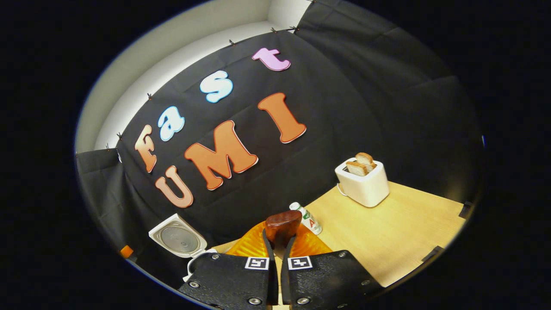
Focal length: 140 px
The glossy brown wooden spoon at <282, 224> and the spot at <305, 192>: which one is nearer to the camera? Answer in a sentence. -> For the glossy brown wooden spoon at <282, 224> versus the spot at <305, 192>, closer to the camera is the glossy brown wooden spoon at <282, 224>.
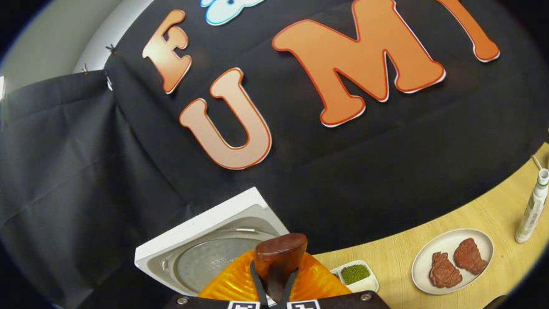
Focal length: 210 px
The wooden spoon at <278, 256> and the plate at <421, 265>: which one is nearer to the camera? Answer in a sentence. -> For the wooden spoon at <278, 256> versus the plate at <421, 265>, closer to the camera is the wooden spoon.
